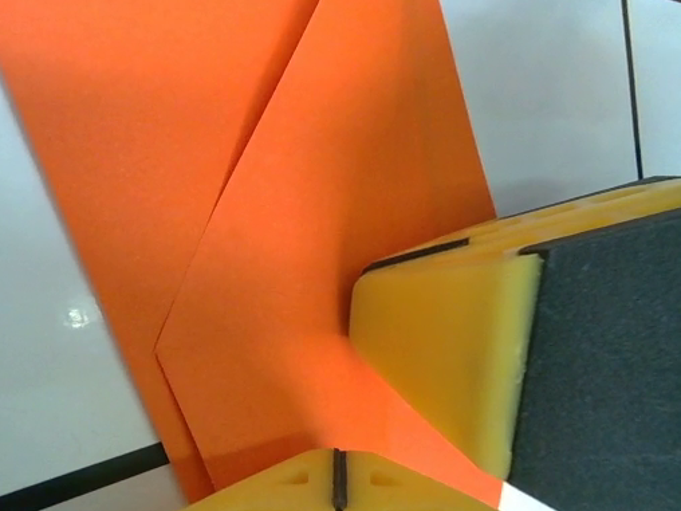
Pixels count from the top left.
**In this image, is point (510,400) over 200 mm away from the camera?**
no

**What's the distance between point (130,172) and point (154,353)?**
29 mm

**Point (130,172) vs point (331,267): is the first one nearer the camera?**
yes

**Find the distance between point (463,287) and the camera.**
80 mm

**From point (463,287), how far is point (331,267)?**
33 mm

